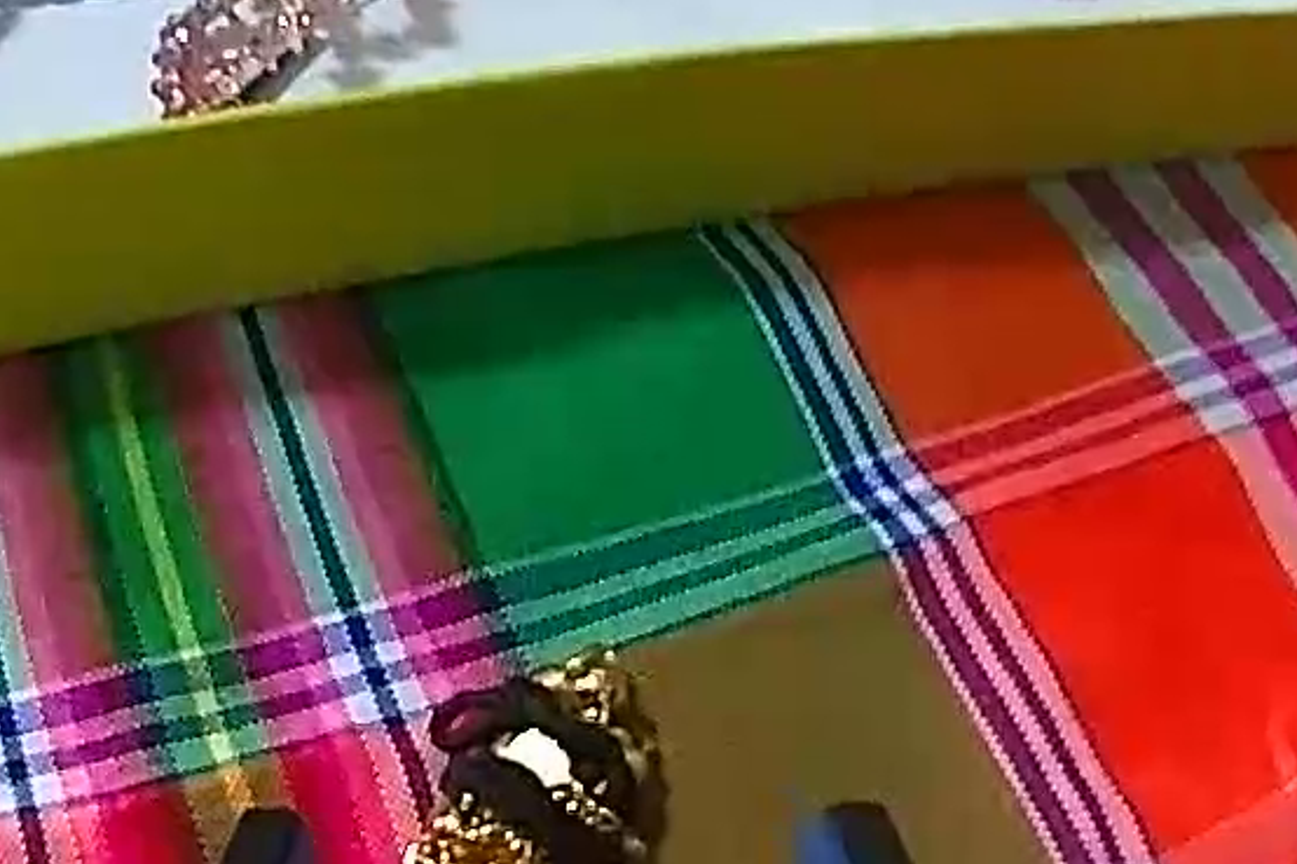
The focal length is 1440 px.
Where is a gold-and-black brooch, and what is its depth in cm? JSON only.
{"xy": [544, 799], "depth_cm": 12.6}
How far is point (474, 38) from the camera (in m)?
0.190
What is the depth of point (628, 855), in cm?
13.1
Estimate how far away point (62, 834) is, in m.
0.127
